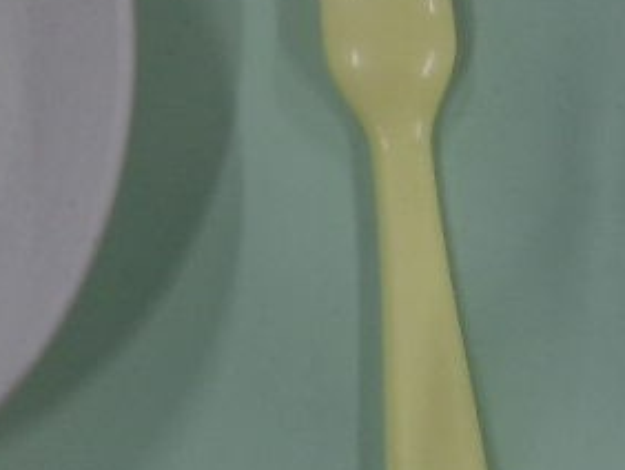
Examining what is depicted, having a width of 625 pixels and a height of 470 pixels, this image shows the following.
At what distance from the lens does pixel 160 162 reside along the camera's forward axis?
220 millimetres

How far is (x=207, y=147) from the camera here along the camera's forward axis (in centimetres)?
21.8

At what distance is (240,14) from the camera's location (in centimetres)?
21.7

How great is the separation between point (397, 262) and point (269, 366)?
1.40 inches

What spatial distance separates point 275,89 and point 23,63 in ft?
0.167

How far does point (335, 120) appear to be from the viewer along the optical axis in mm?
215

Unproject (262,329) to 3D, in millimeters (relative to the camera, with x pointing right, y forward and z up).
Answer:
(-10, 218, -20)

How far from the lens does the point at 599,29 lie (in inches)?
8.13

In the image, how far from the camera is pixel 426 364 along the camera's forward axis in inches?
8.23

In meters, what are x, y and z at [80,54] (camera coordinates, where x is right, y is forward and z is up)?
(-0.044, 0.207, 0.035)

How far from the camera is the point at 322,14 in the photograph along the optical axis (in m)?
0.208

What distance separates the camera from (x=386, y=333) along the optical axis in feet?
0.694

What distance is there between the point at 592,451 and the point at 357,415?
1.97 inches

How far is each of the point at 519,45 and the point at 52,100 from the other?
3.72 inches

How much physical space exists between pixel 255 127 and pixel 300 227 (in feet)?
0.074

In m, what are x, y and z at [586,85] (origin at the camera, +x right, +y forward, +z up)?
(0.056, 0.207, 0.031)

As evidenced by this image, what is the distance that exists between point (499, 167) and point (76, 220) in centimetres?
8.5

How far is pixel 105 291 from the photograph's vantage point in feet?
0.728
